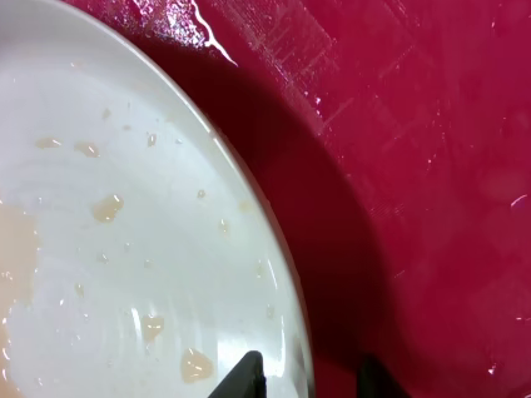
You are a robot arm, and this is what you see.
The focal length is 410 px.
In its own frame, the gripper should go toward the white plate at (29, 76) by 8.0 centimeters left and 6.1 centimeters up.
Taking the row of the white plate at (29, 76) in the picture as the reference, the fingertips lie below it.
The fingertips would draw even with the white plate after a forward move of 4.9 centimeters.
